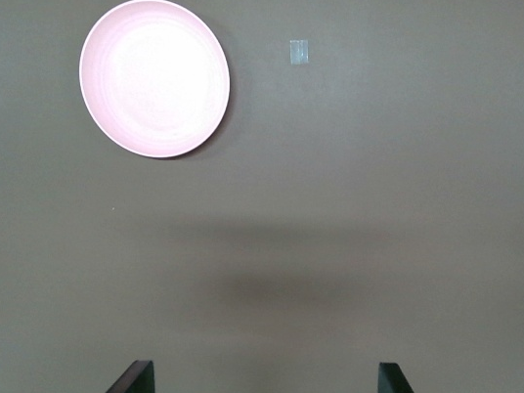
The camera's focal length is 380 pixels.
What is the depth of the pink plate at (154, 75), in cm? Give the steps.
Actual span ≈ 19.5 cm
Edge pixels: (79, 78), (229, 78)
Span in the image = 229 - 79 = 150 px
Distance = focal length * actual span / span in the image = 380 * 19.5 / 150 = 49.4 cm
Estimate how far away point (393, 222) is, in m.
0.561
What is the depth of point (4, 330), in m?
0.609
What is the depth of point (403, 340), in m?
0.607
